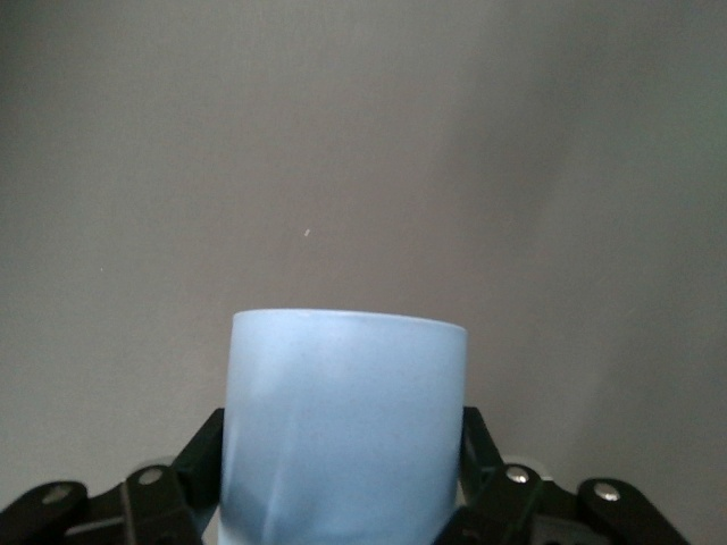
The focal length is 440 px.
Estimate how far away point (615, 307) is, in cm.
45.7
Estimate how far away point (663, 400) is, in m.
0.474
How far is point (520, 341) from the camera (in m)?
0.458
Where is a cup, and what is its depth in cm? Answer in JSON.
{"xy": [347, 400], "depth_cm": 10.7}
